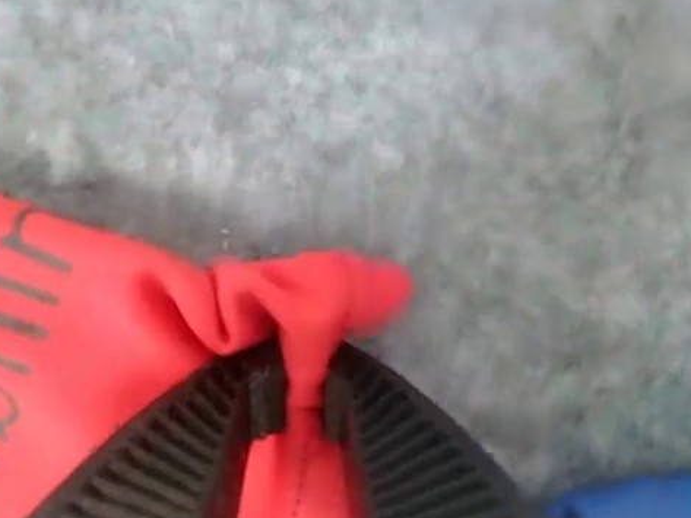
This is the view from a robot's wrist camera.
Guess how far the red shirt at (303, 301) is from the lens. 108 mm
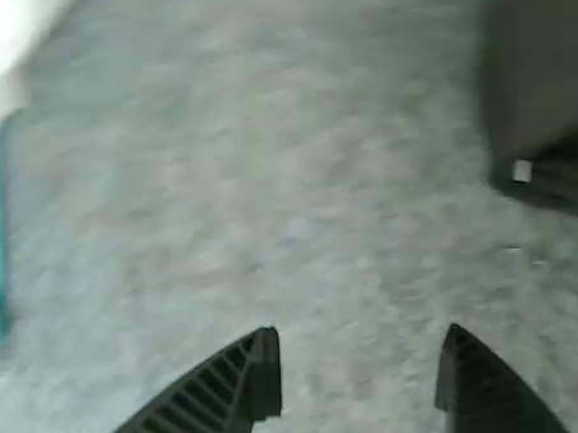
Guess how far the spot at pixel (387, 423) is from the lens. 231 mm
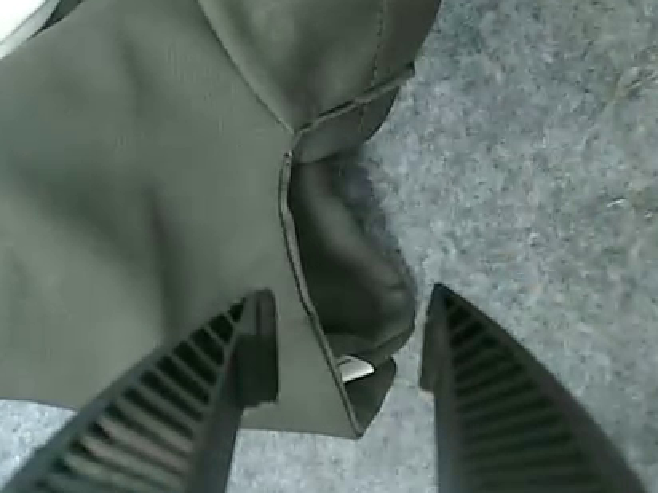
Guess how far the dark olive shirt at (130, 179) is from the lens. 171 mm
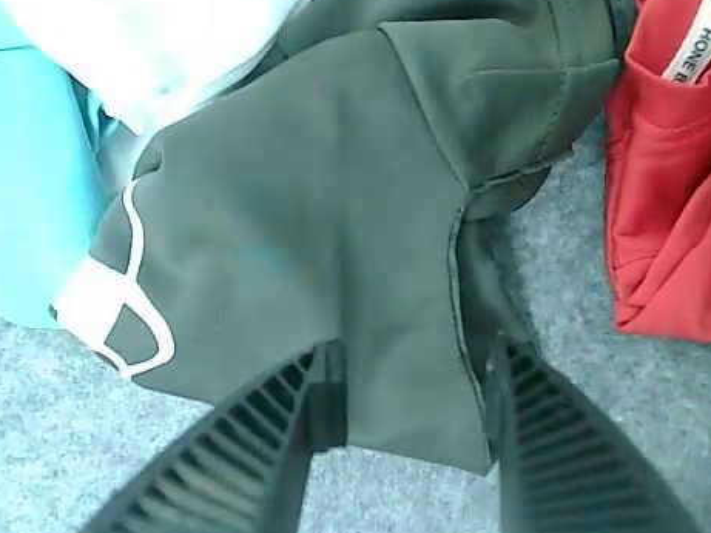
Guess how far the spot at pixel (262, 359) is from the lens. 191 mm
